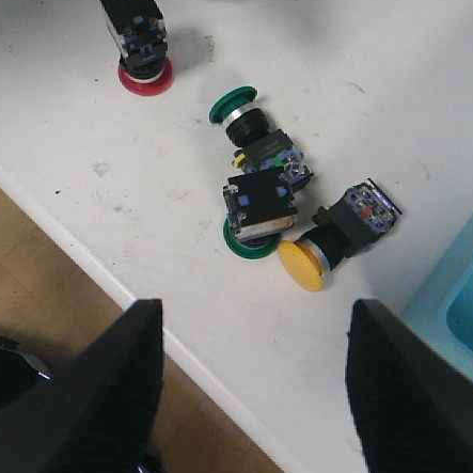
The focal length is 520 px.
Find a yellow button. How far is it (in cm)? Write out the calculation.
Location: (302, 265)
Edge pixels: (282, 241), (321, 288)
Apparent span = sqrt((321 - 282)^2 + (288 - 241)^2) = 61 px
Actual span ≈ 3.7 cm
Distance = focal length * actual span / apparent span = 520 * 3.7 / 61 = 31.5 cm
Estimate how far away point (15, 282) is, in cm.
102.9
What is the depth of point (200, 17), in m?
0.396
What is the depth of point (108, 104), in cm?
36.5
